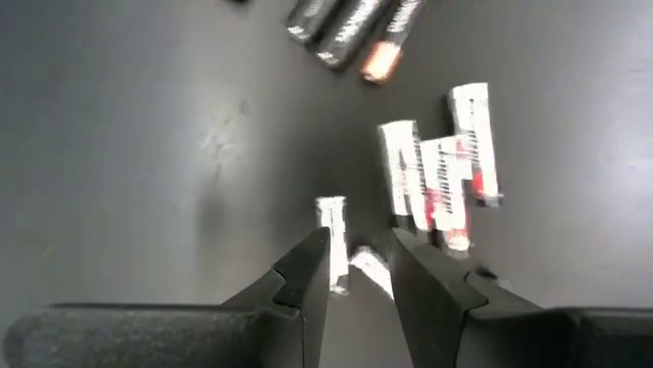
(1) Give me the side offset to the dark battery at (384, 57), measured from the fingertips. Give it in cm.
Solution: Right: 1.0 centimetres.
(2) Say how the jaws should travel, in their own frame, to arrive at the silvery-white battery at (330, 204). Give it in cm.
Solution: Left: 1.0 centimetres; up: 0.2 centimetres; forward: 2.9 centimetres.
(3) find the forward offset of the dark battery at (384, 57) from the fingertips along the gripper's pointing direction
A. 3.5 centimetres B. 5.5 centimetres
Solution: A
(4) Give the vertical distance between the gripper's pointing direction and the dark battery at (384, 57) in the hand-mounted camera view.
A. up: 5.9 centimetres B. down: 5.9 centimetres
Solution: A
